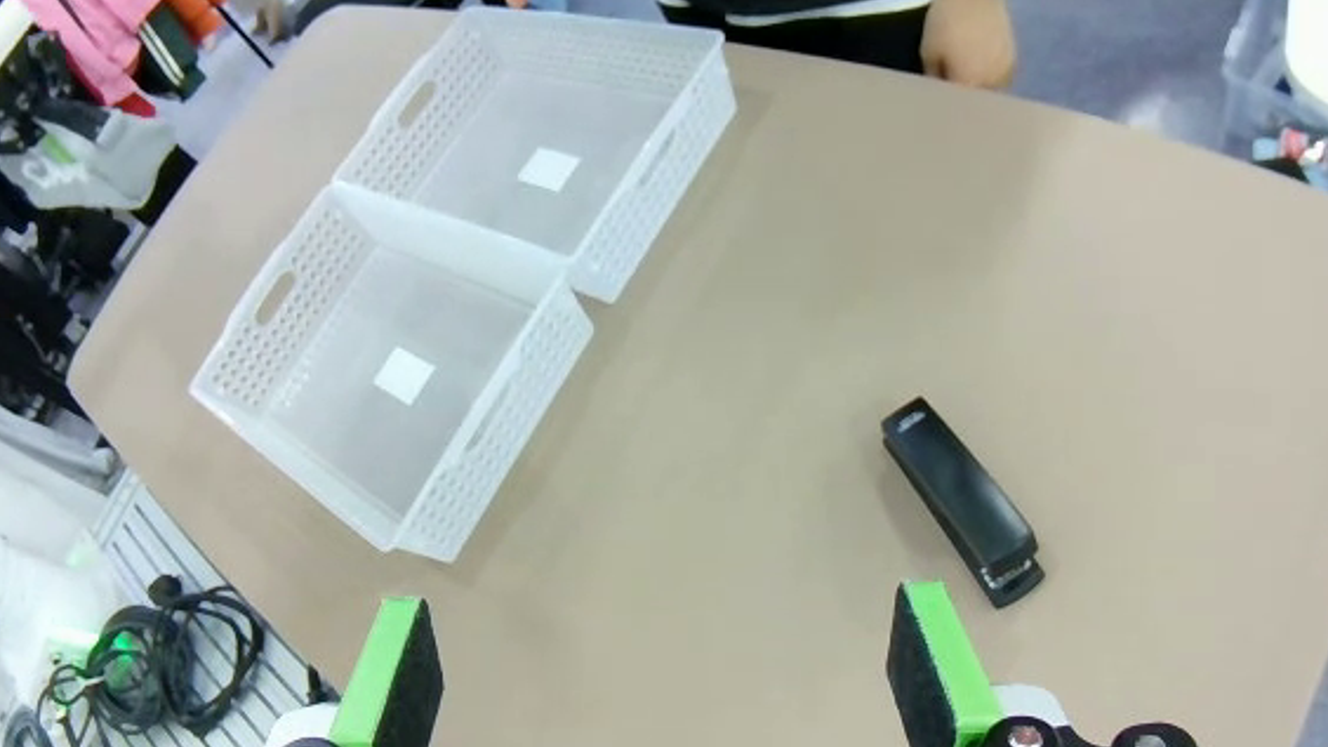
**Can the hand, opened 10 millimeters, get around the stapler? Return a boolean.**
false

